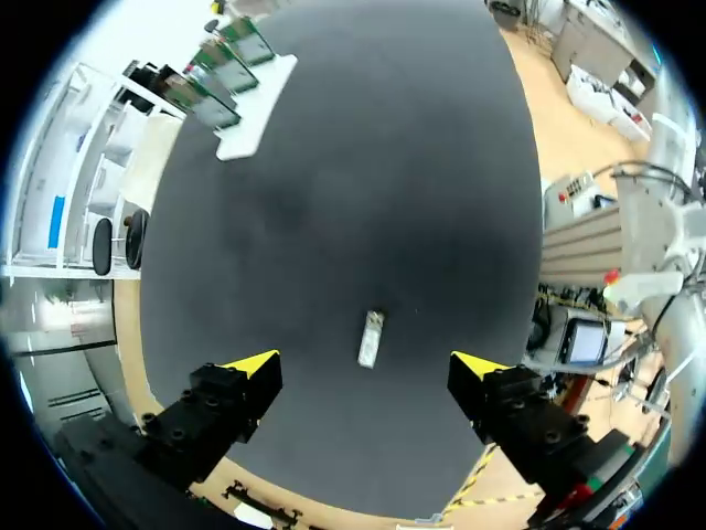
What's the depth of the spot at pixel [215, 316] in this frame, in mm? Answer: Approximately 267 mm.
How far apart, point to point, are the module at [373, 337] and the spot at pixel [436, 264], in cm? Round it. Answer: Approximately 9 cm.
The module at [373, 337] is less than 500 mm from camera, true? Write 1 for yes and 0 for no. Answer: 1
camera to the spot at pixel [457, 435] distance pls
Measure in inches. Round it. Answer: Approximately 8 in.
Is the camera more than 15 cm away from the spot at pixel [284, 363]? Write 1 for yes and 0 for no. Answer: 1
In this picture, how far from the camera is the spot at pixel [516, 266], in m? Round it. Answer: Approximately 0.20 m.
